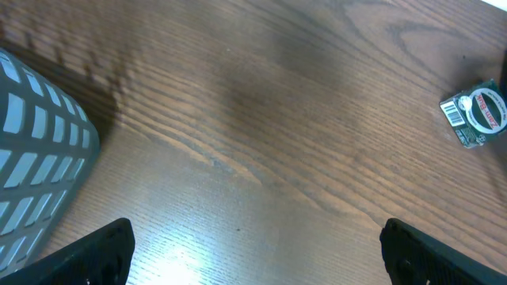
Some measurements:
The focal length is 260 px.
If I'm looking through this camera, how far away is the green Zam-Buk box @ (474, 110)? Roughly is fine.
31 cm
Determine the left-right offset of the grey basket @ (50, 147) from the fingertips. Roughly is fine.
15 cm to the left
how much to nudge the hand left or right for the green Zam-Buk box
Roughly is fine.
26 cm to the right
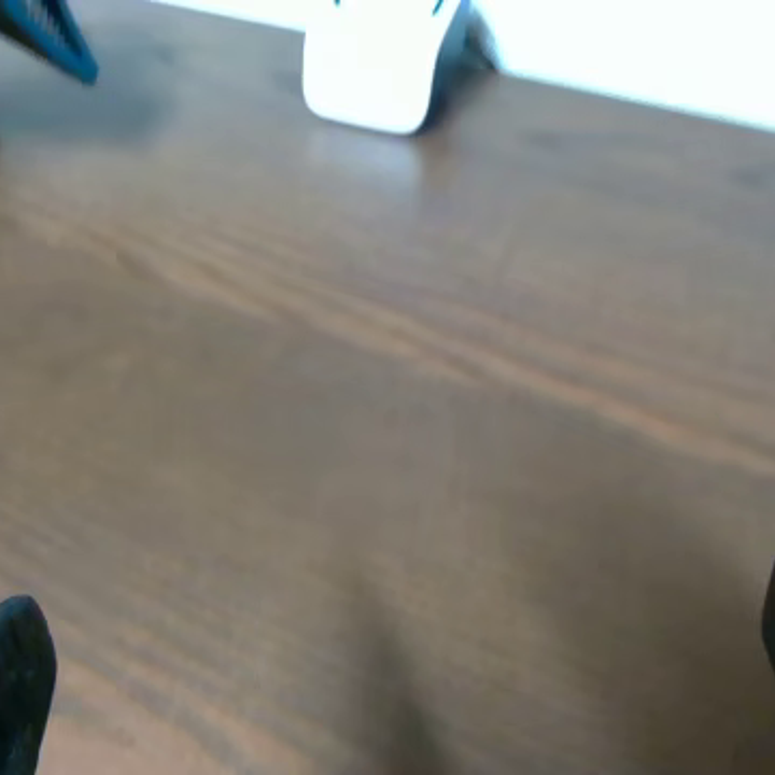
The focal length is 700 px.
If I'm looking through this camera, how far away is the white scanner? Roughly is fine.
43 cm
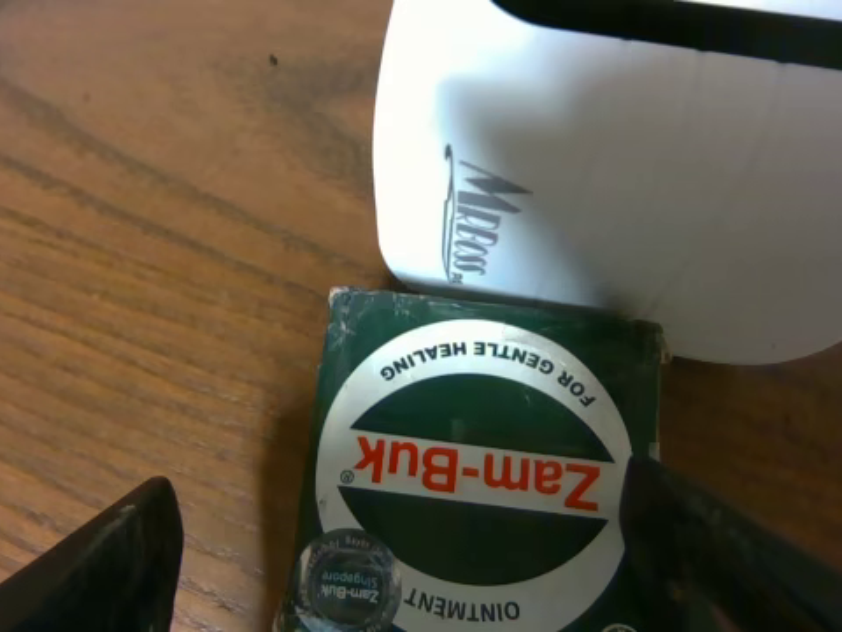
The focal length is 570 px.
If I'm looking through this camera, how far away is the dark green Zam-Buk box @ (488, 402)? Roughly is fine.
10 cm
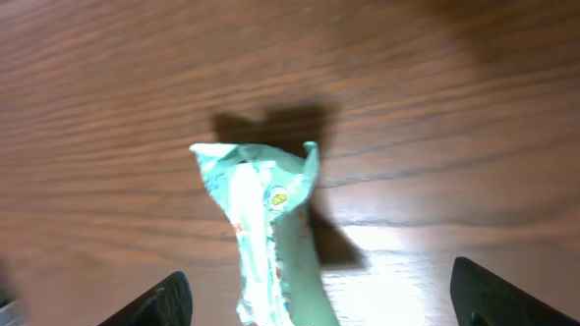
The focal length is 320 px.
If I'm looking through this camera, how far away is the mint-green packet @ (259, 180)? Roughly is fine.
15 cm
